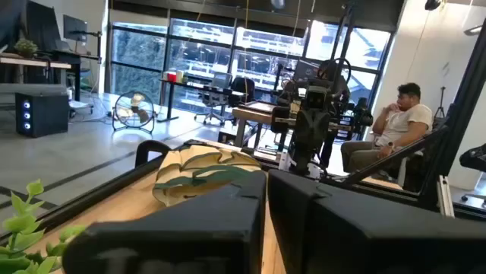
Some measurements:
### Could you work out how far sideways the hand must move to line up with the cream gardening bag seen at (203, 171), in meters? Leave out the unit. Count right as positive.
-0.083

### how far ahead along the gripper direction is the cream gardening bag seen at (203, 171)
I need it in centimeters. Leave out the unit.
29.4

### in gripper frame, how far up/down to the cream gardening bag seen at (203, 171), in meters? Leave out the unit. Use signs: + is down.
0.147

